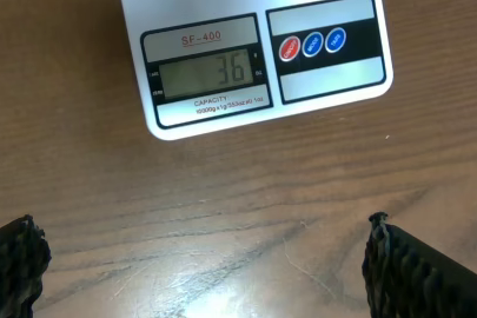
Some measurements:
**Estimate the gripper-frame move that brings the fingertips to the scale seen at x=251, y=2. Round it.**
1 inch right, 1 inch up and 6 inches forward in the hand's frame.

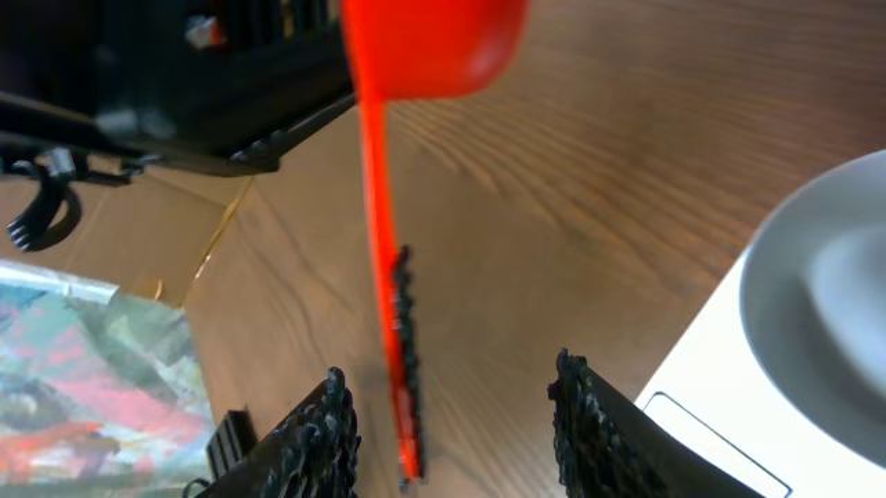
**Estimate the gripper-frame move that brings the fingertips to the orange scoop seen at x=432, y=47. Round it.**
0 inches left, 3 inches up and 1 inch forward in the hand's frame.

